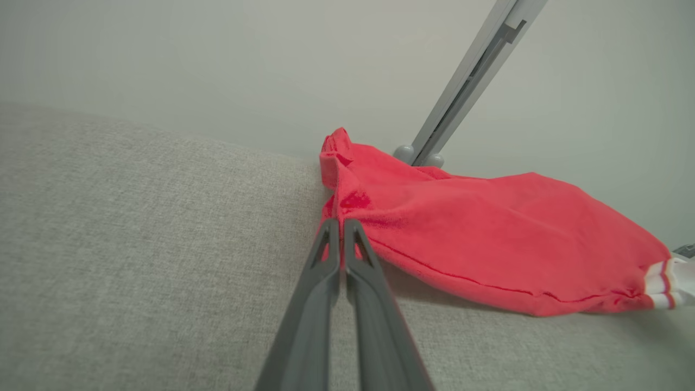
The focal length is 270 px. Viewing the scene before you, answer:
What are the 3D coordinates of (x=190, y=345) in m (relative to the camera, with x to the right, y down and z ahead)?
(-0.070, 0.062, 0.115)

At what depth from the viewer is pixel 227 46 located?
42.7cm

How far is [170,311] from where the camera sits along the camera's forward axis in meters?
0.121

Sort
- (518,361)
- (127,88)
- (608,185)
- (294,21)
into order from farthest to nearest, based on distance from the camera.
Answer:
(608,185), (127,88), (294,21), (518,361)

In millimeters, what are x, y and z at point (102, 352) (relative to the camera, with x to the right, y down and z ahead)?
(-101, 60, 103)

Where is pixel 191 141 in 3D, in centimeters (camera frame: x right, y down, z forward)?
(-12.8, -5.3, 21.4)

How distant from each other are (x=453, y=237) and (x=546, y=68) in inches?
18.98

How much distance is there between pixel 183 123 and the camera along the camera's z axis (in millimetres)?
521

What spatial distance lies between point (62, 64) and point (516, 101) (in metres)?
0.834

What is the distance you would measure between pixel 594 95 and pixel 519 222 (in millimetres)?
504

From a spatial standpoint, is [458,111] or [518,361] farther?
[458,111]

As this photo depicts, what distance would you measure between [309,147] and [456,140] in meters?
0.318

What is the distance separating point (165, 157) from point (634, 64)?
29.05 inches

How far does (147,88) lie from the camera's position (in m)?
0.471

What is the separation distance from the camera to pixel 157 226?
149mm

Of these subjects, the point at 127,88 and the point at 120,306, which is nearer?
the point at 120,306

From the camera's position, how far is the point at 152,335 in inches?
4.43

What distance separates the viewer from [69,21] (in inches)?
15.16

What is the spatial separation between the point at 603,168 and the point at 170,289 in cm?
88.0

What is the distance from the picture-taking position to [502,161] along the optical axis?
0.611 meters

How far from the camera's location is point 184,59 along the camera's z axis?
17.24 inches

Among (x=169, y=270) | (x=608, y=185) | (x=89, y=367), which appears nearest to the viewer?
(x=89, y=367)

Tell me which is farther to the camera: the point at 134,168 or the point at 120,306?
the point at 134,168
